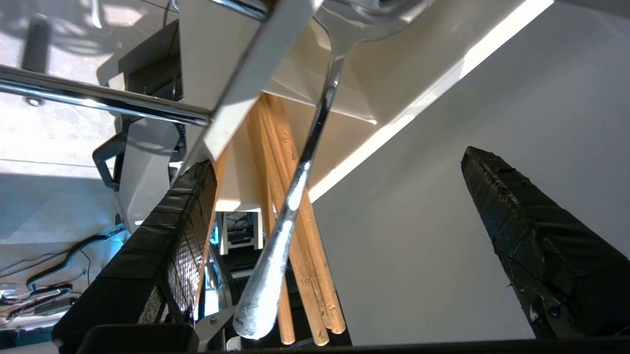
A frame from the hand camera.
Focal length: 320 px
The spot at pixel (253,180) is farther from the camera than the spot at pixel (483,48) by 2.2in.
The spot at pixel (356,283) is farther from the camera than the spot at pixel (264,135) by 1.5in.
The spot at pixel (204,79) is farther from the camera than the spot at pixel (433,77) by 1.8in.
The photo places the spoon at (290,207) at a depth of 5.9in.
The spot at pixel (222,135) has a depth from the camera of 5.1in.
